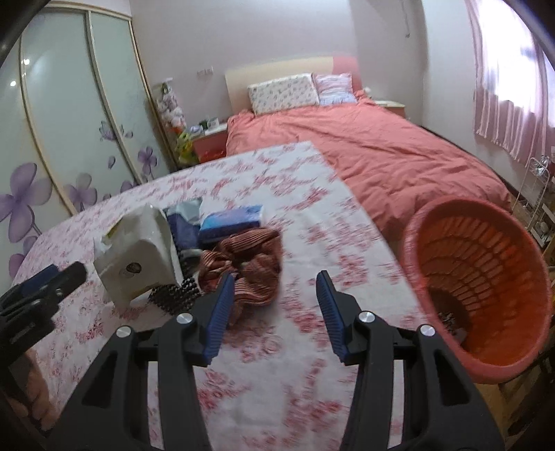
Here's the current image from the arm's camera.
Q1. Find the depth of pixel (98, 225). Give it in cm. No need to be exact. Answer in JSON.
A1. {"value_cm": 37}

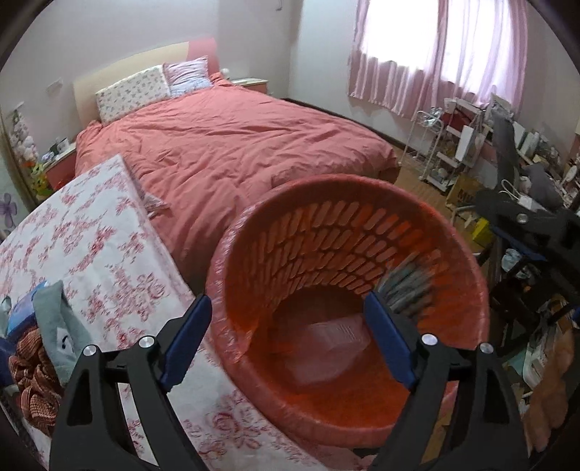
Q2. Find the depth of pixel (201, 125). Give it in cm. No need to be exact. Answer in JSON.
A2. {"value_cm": 102}

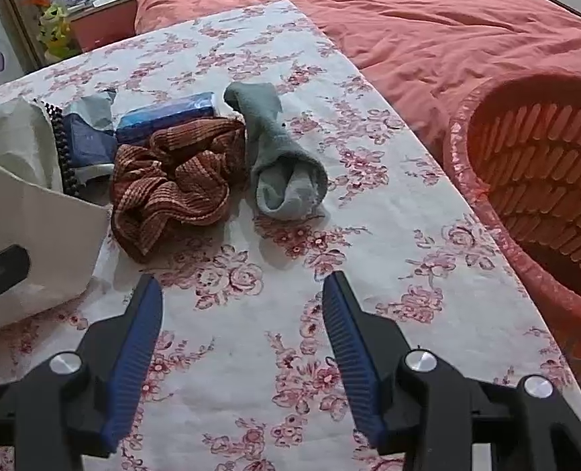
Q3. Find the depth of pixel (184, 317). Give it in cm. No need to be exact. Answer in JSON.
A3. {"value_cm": 19}

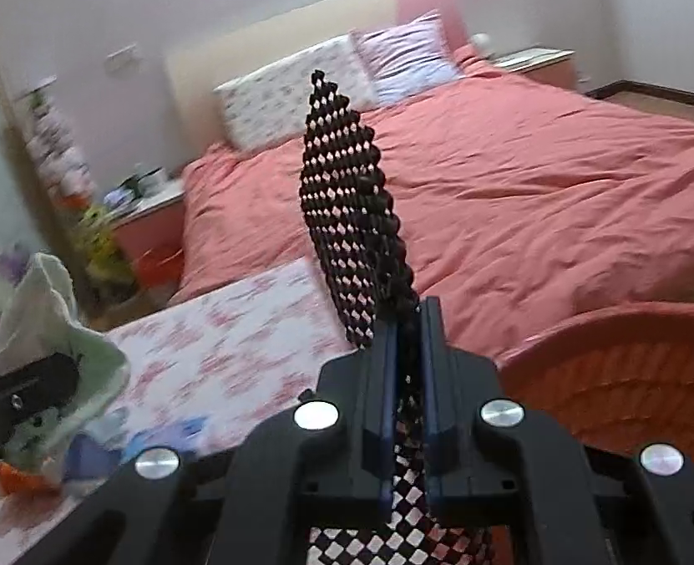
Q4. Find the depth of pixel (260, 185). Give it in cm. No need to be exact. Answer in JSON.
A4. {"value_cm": 180}

